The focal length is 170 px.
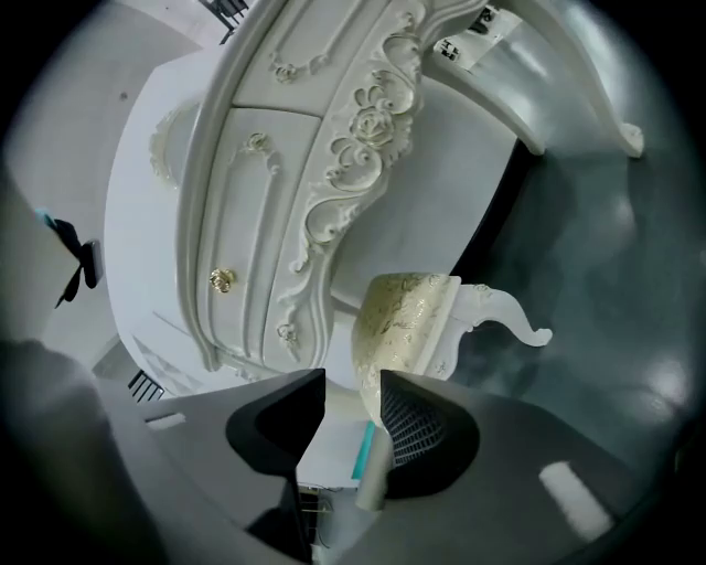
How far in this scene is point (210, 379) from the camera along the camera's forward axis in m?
0.759

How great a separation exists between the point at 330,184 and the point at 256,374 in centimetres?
38.1

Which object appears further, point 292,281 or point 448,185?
point 448,185

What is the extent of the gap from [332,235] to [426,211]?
0.423m

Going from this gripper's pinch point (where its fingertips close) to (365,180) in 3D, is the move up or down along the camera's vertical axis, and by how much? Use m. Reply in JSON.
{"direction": "up", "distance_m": 0.150}

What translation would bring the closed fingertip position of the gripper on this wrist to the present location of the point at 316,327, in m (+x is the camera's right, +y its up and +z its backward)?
(-0.039, 0.004, -0.095)

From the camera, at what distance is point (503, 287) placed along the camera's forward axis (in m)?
0.445

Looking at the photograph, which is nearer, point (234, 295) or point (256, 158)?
point (256, 158)

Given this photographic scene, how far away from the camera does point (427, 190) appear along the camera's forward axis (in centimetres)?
41.9

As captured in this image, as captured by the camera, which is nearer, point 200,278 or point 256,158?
point 256,158

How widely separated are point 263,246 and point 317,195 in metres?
0.080

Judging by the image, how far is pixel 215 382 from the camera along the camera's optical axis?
30.10 inches

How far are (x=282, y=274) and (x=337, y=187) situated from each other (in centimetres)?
10.8

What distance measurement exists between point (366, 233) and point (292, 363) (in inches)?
16.26

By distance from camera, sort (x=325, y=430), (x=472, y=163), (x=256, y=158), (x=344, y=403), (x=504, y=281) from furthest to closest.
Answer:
1. (x=344, y=403)
2. (x=325, y=430)
3. (x=504, y=281)
4. (x=472, y=163)
5. (x=256, y=158)

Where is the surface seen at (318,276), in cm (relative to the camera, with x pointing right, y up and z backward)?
(-3.7, 1.2, -17.8)

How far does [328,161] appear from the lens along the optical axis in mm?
134

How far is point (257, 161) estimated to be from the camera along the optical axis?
136 millimetres

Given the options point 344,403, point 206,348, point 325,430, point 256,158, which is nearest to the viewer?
point 256,158

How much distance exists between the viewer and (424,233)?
0.494 meters

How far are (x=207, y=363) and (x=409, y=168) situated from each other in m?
0.702

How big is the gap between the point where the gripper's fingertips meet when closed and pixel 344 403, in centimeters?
112.7

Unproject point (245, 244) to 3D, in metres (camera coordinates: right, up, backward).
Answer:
(-0.122, 0.049, -0.168)

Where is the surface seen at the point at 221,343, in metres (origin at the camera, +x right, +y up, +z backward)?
(-0.248, -0.106, -0.258)

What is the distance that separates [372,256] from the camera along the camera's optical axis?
54.1 centimetres

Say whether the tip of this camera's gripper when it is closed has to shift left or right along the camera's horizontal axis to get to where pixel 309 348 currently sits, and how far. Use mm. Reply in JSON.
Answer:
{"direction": "left", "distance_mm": 52}

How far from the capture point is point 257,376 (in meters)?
0.312
